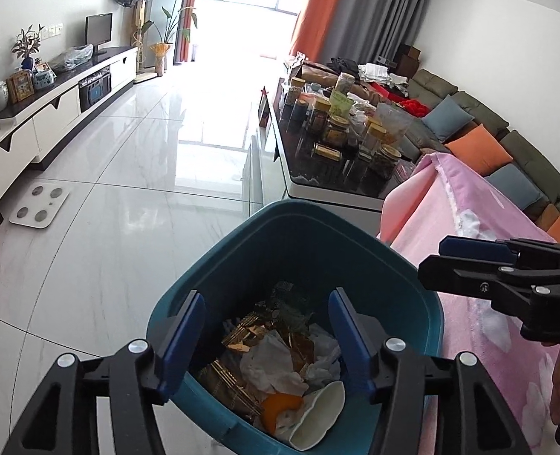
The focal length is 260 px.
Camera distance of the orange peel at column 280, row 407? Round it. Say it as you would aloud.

Twenty-one centimetres

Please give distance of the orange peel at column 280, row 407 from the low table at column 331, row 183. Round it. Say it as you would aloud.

Sixty-five centimetres

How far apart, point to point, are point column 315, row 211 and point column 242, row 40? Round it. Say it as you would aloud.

Four hundred eight centimetres

